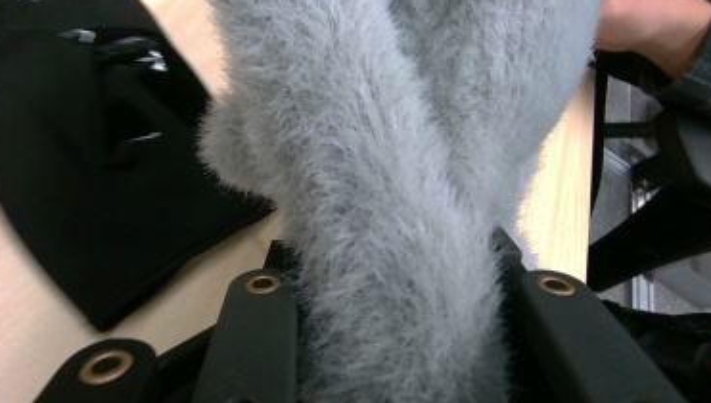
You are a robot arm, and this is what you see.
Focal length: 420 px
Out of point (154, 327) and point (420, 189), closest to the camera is point (420, 189).
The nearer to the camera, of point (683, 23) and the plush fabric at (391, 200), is the plush fabric at (391, 200).
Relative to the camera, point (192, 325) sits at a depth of 17.3cm.
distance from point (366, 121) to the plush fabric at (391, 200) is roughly 1.5cm
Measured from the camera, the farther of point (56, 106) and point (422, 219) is point (56, 106).
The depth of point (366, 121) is 7.6cm.
